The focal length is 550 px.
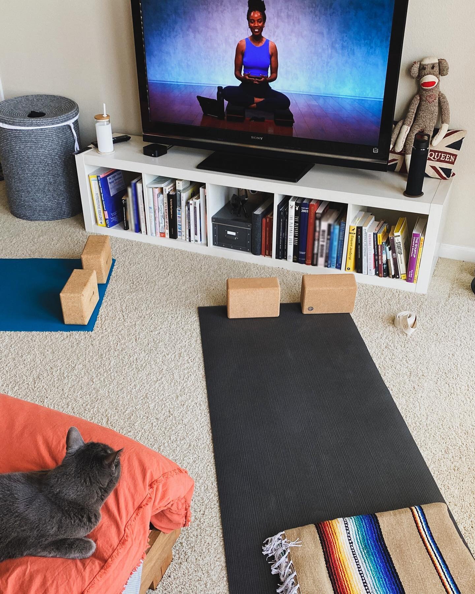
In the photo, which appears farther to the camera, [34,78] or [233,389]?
[34,78]

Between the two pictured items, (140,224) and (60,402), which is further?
(140,224)

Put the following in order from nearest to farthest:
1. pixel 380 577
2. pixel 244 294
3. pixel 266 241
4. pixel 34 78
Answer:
pixel 380 577 < pixel 244 294 < pixel 266 241 < pixel 34 78

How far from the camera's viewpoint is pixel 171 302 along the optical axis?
2490 mm

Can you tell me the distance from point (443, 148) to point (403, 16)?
628 millimetres

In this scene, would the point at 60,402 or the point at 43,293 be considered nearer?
the point at 60,402

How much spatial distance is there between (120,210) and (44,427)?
6.59ft

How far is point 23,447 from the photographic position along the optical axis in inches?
48.6

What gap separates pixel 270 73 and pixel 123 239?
1.17 meters

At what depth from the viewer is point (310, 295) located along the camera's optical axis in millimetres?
2352

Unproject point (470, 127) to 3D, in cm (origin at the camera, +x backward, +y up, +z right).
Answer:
(-253, 78, 107)

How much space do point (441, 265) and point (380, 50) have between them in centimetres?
109

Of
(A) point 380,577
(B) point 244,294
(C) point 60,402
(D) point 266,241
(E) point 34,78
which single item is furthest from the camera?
(E) point 34,78

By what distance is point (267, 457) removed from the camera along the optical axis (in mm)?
1739

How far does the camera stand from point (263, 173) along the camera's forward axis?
2.64m

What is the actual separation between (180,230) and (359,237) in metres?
0.94

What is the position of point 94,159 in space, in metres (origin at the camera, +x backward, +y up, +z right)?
(-2.90, 0.72, -0.75)

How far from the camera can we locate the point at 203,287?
103 inches

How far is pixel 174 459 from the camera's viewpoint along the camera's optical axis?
5.64 ft

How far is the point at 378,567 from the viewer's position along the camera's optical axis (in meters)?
1.40

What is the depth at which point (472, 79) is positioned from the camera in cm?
243

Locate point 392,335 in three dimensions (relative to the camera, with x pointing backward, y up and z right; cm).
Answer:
(-229, -16, 64)

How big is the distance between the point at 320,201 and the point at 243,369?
97cm
